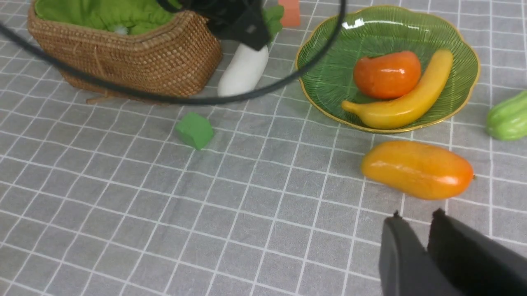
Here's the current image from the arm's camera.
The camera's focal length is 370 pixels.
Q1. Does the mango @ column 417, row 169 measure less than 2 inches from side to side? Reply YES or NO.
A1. NO.

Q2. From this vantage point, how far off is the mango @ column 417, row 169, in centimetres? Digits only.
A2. 41.9

